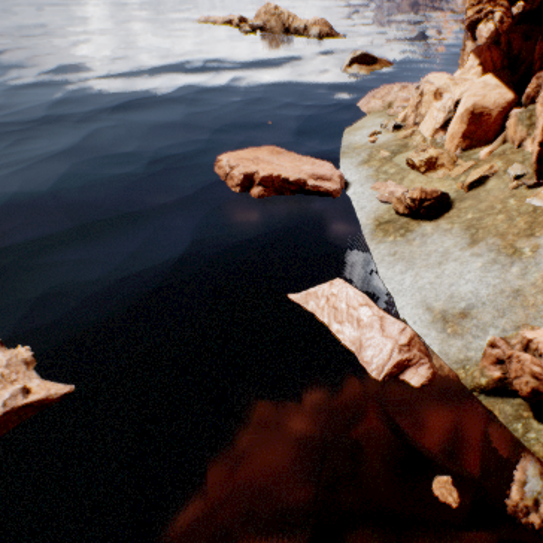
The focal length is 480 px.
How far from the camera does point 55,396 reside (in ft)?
32.6

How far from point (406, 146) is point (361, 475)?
13560 millimetres

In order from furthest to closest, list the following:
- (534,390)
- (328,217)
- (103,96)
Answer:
(103,96) → (328,217) → (534,390)

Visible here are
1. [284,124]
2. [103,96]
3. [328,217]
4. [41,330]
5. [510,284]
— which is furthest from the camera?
[103,96]

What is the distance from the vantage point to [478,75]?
61.0 ft

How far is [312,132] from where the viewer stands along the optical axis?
2252 centimetres

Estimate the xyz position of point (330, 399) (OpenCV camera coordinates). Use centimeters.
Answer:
(121, 251, 949)

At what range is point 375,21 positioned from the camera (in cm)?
5504

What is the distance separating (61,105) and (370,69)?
66.0ft

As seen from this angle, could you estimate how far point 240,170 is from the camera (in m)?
17.3

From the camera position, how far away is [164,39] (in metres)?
43.3

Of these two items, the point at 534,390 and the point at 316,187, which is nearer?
the point at 534,390

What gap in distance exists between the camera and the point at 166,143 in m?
21.5

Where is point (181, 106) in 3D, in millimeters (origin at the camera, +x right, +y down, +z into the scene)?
(-4672, -8888, 26136)

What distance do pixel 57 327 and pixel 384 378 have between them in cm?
743

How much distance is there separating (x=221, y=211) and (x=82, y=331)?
6.26 meters

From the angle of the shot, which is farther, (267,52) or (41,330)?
(267,52)

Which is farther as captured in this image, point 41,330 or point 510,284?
point 41,330

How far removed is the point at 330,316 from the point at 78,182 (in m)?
11.7

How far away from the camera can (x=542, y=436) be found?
8.18 meters

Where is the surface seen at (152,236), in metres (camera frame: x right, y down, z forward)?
(-3.44, -1.09, 14.92)

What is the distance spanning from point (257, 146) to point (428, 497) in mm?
16451

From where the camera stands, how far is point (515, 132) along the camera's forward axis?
13942 mm
